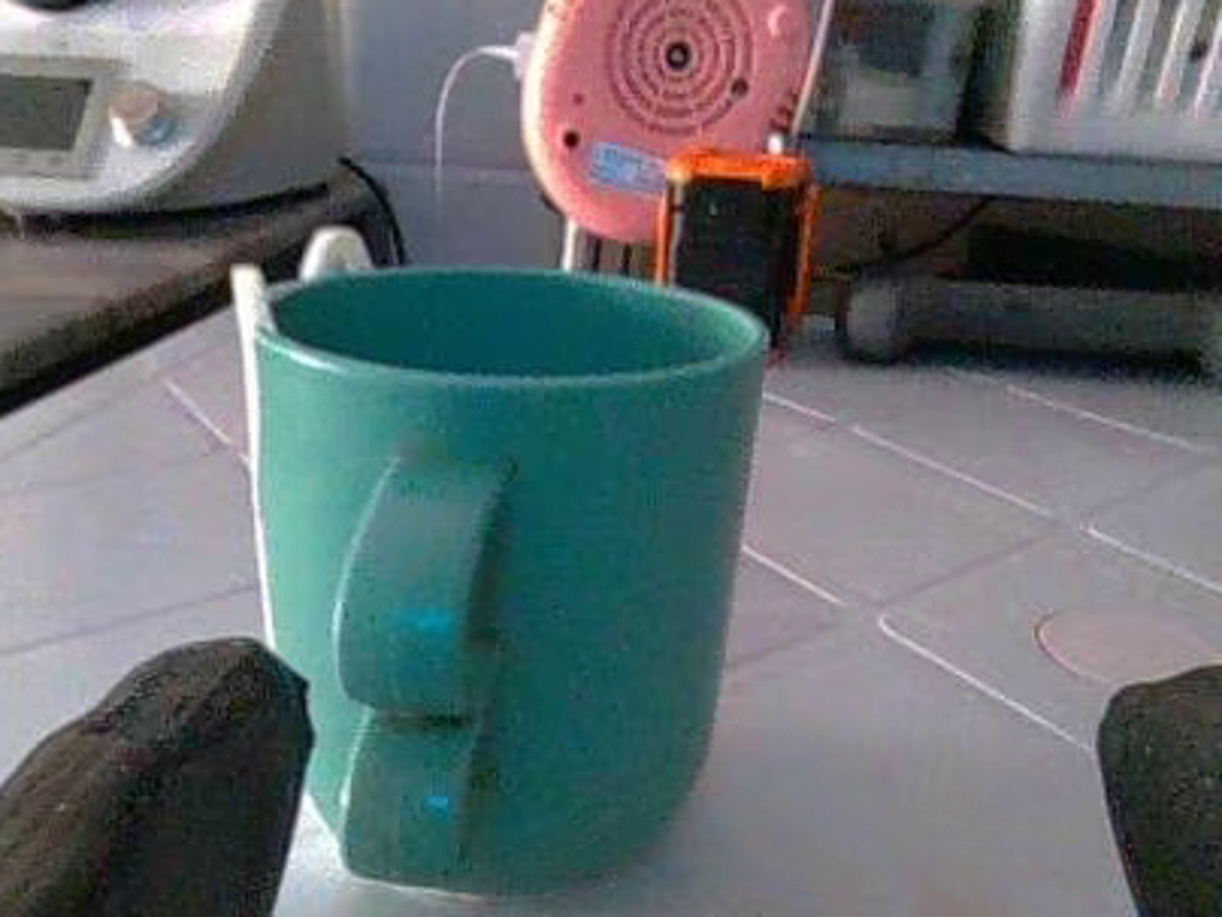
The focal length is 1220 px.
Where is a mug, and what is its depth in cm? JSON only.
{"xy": [506, 564], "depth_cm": 16.6}
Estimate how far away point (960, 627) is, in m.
0.31
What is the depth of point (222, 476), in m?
0.39
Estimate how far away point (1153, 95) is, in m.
0.58
